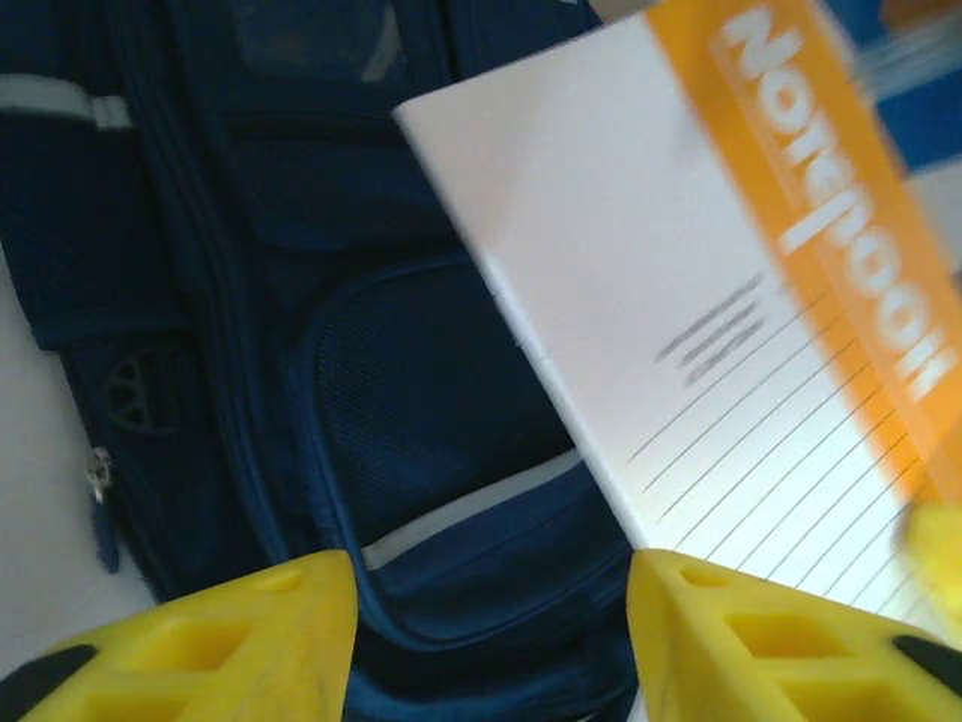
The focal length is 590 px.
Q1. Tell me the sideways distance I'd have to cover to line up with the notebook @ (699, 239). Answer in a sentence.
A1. With respect to the gripper tips, the lateral displacement of the notebook @ (699, 239) is 5.4 centimetres right.

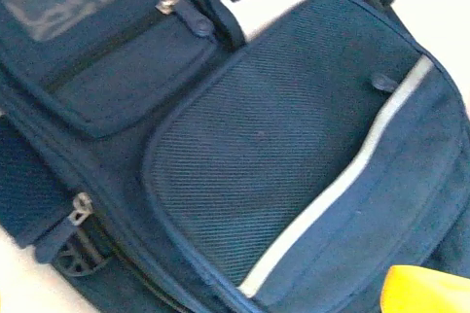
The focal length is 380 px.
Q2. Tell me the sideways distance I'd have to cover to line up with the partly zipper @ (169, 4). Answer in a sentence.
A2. With respect to the gripper tips, the lateral displacement of the partly zipper @ (169, 4) is 1.1 centimetres left.

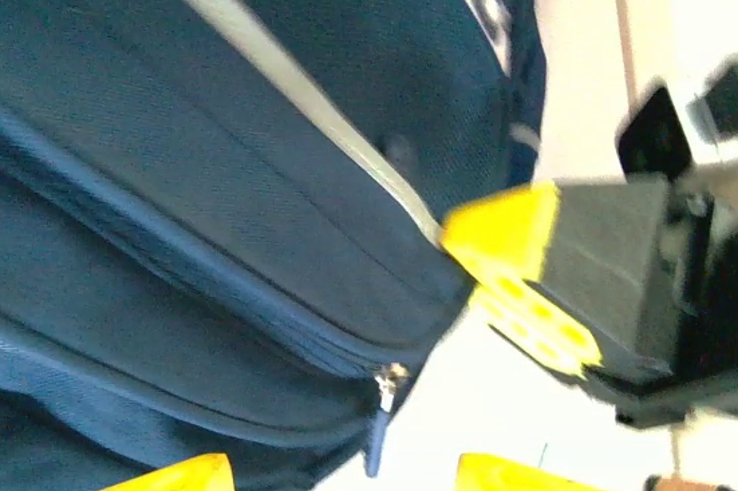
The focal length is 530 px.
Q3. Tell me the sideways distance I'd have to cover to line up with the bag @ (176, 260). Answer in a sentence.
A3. With respect to the gripper tips, the lateral displacement of the bag @ (176, 260) is 4.0 centimetres left.

